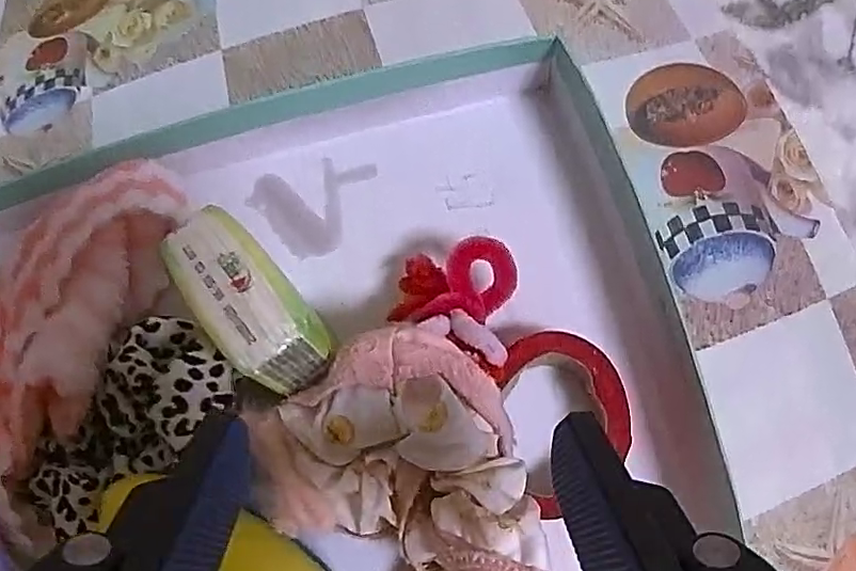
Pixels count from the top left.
1. In standard image pixel coordinates, would the check x(the pink floral scrunchie seen at [415, 438]) > x(the green tissue pack) pass?
Yes.
2. To pan the camera from the green tissue pack toward the pink floral scrunchie seen at [415, 438], which way should it turn, left or right?
Right.
3. To move the teal-rimmed box seen at [639, 235] away from the middle of the image, do I slide it left or right?
Right.
